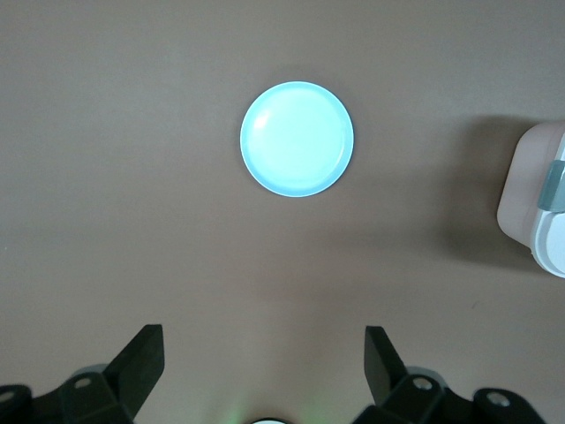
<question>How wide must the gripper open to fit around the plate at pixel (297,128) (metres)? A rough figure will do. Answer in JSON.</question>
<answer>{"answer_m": 0.18}</answer>
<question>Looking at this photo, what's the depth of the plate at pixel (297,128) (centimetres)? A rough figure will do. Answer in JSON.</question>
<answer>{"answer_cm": 56}</answer>
